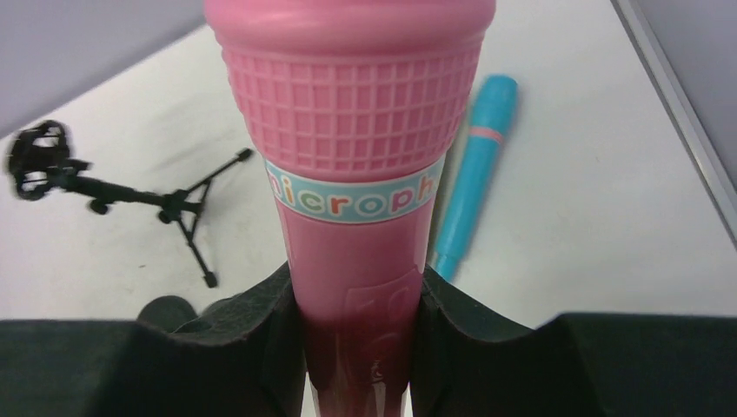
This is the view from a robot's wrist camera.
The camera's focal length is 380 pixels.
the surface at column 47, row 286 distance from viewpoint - 651 mm
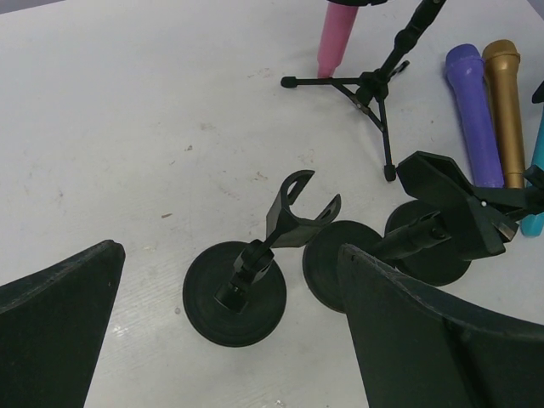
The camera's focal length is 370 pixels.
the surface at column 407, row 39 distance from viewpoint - 386 mm
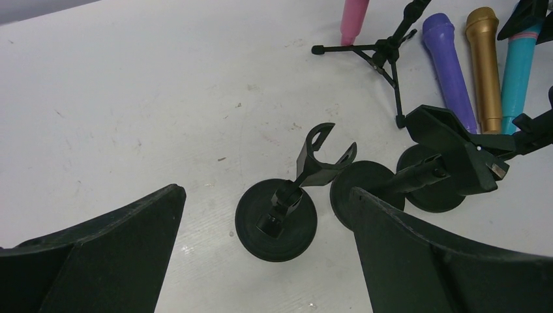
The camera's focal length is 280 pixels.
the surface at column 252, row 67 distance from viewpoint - 474 mm
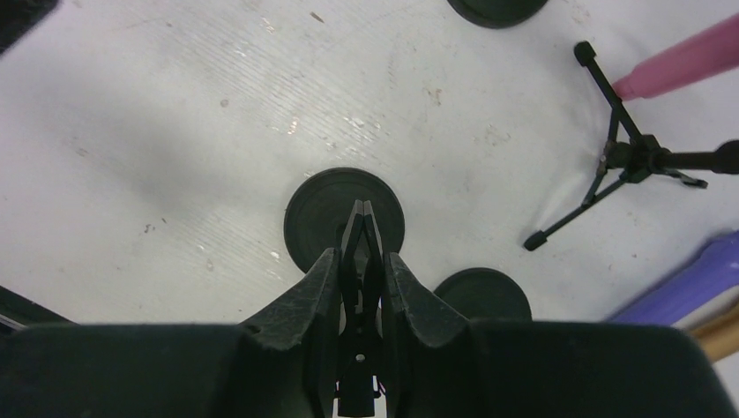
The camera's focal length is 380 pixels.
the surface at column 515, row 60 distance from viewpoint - 358 mm
